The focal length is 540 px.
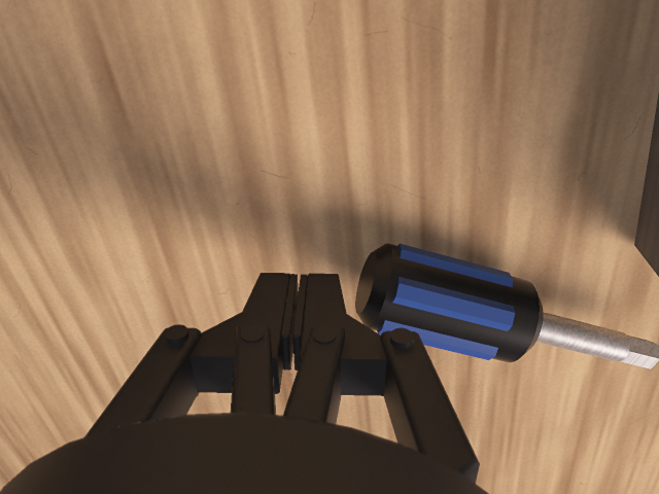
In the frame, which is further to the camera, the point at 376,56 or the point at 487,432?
the point at 487,432

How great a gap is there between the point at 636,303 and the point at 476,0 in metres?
0.098

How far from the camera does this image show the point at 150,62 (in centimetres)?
11.9

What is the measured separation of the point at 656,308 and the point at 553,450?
2.70 inches

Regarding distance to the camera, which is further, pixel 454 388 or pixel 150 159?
pixel 454 388

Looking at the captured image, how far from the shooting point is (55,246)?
14.8 cm

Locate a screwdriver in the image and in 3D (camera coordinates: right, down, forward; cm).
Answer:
[477,310], at (3.5, 1.5, 12.8)

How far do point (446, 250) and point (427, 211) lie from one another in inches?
0.54

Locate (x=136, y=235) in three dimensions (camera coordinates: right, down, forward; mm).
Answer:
(-52, -3, 145)

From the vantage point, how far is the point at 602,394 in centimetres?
17.6

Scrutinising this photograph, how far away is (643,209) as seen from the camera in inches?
5.29

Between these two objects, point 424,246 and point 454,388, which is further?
point 454,388

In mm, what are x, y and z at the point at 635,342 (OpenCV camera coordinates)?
(82, 25, 145)

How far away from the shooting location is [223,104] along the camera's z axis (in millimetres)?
124

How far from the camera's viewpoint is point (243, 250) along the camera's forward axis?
0.147 meters

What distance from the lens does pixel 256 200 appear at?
138 mm

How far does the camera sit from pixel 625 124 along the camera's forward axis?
0.124 meters

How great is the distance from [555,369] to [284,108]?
4.60 inches
